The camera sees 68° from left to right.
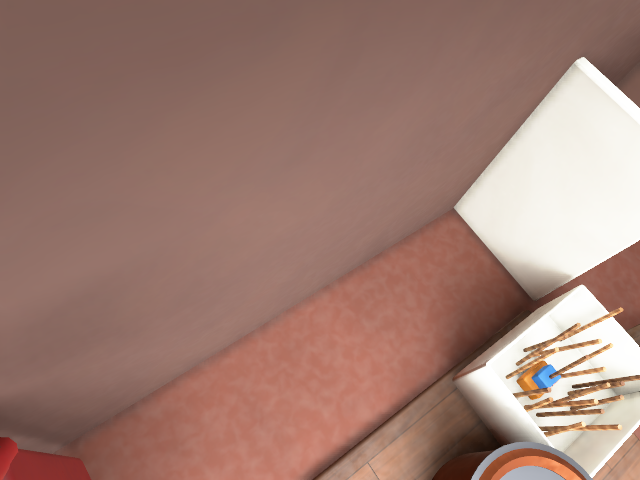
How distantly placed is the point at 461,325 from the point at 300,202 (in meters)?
1.204

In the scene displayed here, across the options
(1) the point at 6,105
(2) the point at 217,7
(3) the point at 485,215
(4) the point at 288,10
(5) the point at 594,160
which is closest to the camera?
(1) the point at 6,105

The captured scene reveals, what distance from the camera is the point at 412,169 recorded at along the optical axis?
4.484 feet

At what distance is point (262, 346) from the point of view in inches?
71.04

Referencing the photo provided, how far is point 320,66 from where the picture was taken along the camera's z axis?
0.691 m

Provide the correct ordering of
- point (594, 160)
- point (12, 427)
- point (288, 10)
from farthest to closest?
point (594, 160)
point (12, 427)
point (288, 10)

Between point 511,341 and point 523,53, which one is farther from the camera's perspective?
point 511,341

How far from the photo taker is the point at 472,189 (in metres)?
2.086

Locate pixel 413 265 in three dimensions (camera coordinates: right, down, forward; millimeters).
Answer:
(408, 111, 2076)

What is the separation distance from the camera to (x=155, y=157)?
2.082 feet

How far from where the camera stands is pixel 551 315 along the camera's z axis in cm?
198.5

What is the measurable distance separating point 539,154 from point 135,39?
62.69 inches

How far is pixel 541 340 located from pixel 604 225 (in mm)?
559

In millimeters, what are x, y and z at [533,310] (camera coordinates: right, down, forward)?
(934, 308, 2080)

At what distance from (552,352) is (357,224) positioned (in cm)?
76.7

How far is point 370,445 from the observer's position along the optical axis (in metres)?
1.665

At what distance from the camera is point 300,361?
180.4 cm

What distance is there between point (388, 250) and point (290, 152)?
1306mm

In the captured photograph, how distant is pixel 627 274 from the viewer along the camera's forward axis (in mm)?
2257

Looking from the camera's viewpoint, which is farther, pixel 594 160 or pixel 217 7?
pixel 594 160

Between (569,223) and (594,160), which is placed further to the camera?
(569,223)

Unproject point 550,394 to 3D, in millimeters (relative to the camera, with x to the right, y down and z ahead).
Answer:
(895, 600, 1847)

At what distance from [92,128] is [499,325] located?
186.7 cm
